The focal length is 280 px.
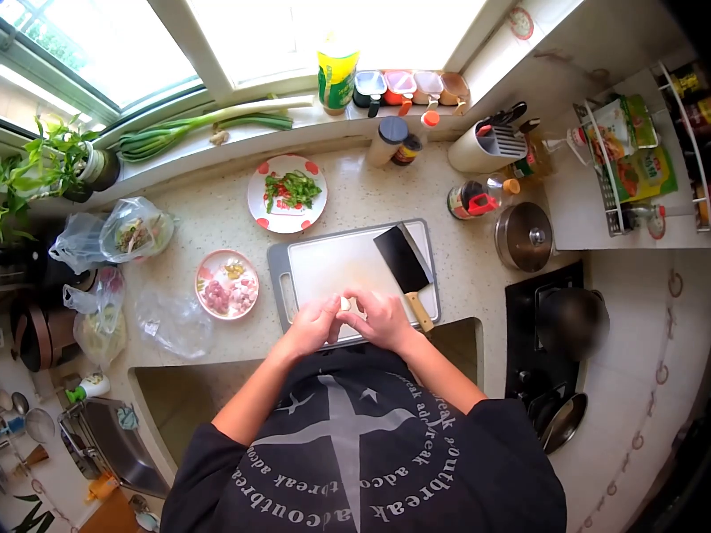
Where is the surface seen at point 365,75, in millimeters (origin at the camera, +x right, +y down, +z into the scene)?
(32, -425, 504)

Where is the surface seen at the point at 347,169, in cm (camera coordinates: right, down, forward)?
(-1.8, -26.3, 71.5)

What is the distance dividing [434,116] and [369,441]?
0.56 metres

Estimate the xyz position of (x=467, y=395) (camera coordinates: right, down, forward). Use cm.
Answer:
(19.4, 21.8, 40.2)

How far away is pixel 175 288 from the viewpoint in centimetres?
65.9

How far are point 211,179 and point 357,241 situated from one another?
0.44 m

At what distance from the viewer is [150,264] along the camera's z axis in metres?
0.65

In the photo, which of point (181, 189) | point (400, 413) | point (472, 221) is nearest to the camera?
point (400, 413)

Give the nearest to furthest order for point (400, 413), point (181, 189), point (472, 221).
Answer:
point (400, 413), point (181, 189), point (472, 221)

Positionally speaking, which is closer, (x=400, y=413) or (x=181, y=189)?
(x=400, y=413)

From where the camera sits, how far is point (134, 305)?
63.3 centimetres

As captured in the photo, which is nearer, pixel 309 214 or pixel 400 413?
pixel 400 413

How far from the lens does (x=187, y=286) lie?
67.3 centimetres

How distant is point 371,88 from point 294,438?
66.4 cm

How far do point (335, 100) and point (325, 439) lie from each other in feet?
1.85

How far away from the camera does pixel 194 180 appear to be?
2.072 ft

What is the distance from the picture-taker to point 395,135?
524 millimetres

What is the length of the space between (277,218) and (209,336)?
37.7cm

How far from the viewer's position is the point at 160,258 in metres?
0.65

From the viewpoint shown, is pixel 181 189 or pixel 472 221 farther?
pixel 472 221

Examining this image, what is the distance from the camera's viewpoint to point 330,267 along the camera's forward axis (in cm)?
70.0

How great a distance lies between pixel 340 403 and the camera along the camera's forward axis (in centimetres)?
37.4

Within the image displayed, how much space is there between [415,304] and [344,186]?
366 millimetres
